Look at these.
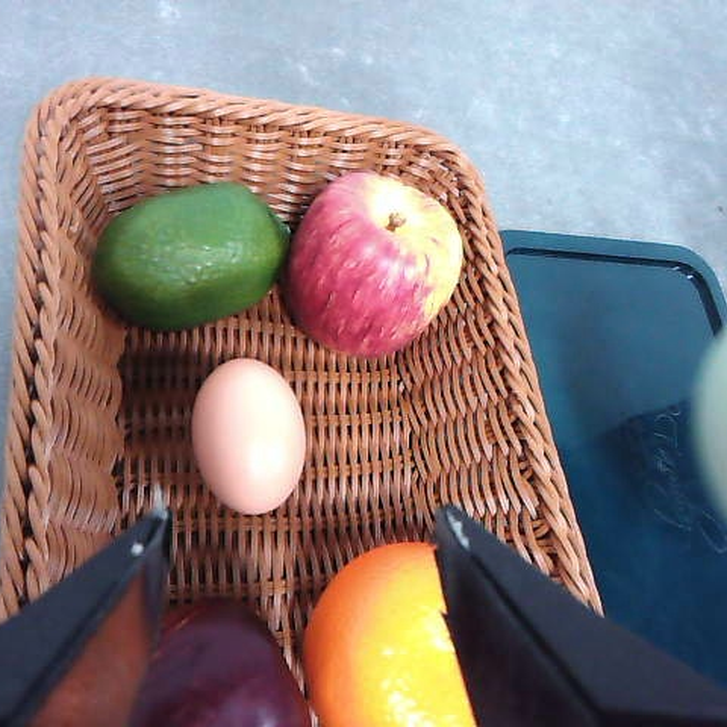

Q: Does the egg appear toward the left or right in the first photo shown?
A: left
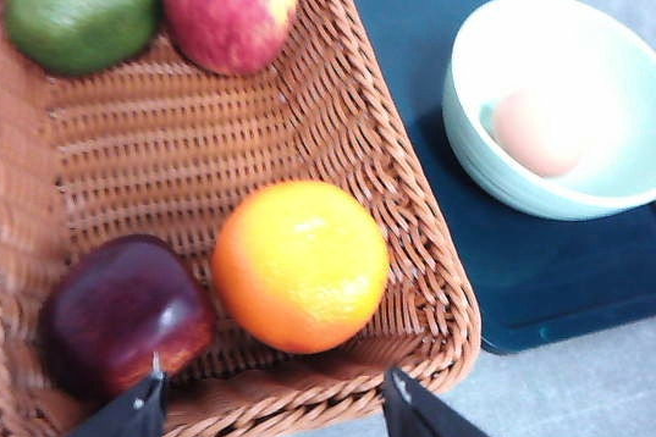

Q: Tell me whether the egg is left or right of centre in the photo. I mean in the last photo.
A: right
